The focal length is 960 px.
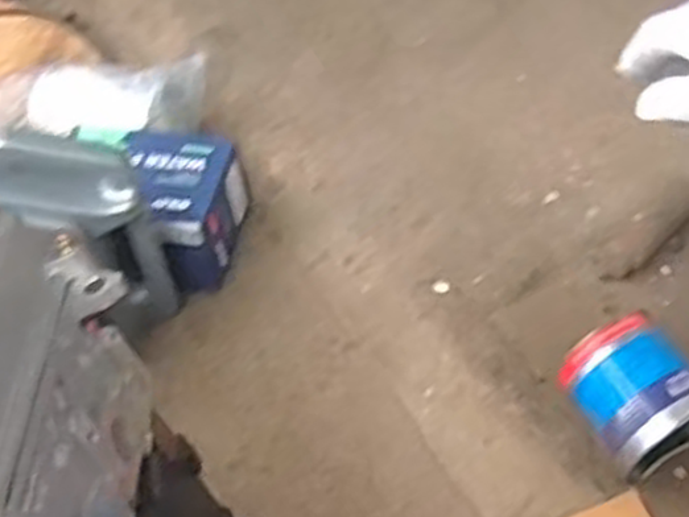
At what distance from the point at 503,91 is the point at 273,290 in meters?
0.44

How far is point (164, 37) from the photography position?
59.70 inches

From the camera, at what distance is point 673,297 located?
1037 mm

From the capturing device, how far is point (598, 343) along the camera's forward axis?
90.9cm

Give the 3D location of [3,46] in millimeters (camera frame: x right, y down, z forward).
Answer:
(-527, -327, 1496)

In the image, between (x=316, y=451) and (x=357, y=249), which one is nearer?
(x=316, y=451)

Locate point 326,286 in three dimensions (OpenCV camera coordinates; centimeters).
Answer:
(-2.1, 3.4, 113.7)

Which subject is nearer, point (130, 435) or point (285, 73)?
point (130, 435)

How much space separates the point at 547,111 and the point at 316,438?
1.772 feet

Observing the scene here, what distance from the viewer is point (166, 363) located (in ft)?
3.62

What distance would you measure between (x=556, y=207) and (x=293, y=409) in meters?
0.41

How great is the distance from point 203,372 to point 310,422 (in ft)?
0.48

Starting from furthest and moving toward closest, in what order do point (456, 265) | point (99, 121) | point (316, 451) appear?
point (99, 121), point (456, 265), point (316, 451)

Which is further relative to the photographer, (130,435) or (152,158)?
(152,158)

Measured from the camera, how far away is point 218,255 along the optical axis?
116.2cm

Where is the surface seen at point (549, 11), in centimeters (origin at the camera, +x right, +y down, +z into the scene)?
(30.7, -37.1, 142.1)

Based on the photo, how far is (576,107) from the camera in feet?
4.06

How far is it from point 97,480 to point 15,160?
531 millimetres

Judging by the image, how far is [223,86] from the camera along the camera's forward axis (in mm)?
1366

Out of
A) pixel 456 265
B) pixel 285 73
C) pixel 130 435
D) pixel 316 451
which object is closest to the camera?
pixel 130 435

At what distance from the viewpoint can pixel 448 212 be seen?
3.814 feet

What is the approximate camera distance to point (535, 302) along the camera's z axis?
3.515ft

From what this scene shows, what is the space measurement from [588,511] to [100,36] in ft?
3.50
